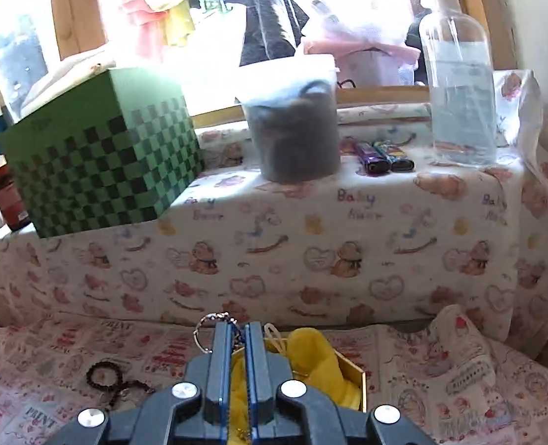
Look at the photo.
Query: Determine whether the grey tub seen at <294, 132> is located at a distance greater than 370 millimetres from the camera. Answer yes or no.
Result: no
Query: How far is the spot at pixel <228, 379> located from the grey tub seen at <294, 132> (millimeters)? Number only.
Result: 200
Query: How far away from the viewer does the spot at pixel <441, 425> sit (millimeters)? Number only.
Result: 165
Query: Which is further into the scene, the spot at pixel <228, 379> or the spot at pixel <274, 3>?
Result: spot at pixel <274, 3>
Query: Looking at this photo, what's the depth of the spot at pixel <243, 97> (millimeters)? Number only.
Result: 241
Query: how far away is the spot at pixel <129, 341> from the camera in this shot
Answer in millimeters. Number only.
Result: 304
